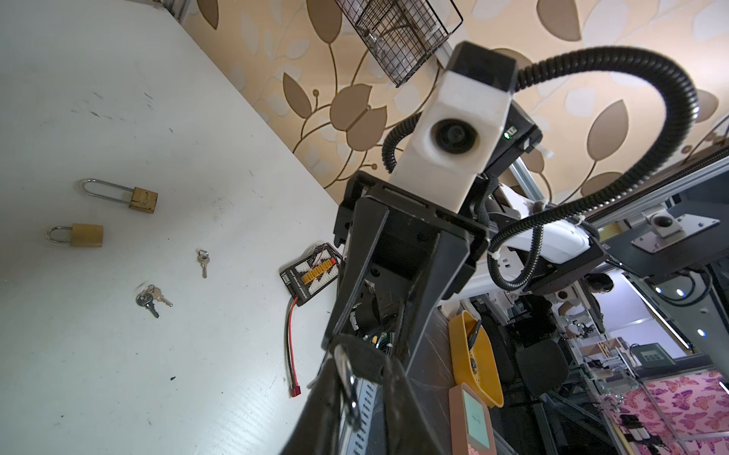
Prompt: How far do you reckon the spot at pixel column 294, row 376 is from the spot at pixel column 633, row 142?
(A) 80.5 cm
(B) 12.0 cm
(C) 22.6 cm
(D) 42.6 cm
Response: (A) 80.5 cm

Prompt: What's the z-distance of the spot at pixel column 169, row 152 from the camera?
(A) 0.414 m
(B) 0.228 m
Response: (A) 0.414 m

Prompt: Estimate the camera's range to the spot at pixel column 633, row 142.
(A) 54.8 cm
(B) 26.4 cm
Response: (A) 54.8 cm

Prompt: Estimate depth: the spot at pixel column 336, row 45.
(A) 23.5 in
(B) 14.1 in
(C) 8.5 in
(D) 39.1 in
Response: (A) 23.5 in

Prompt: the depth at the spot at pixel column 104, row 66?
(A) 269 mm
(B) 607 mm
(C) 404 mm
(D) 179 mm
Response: (C) 404 mm

